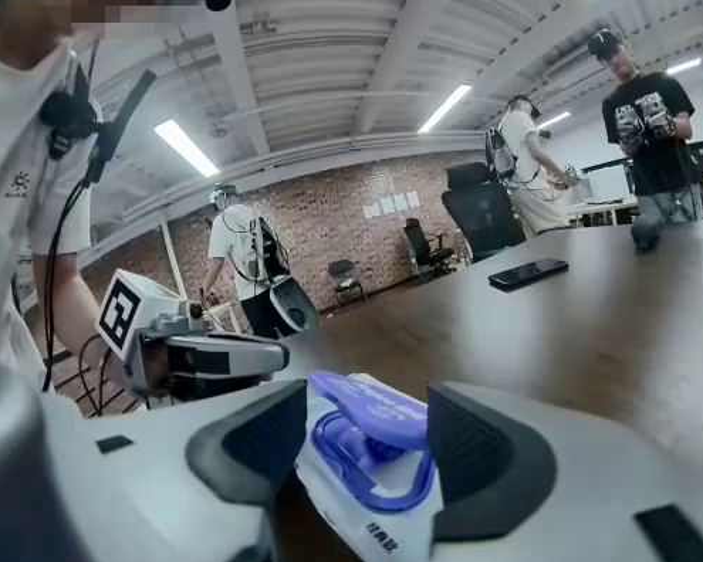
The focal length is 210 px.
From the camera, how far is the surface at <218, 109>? 1.905 meters.
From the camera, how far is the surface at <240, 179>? 3.196 meters.
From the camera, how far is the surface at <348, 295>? 3.773 meters.
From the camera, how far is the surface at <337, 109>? 2.723 meters.
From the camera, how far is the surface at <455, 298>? 0.407 meters.
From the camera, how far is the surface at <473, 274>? 0.510 meters.
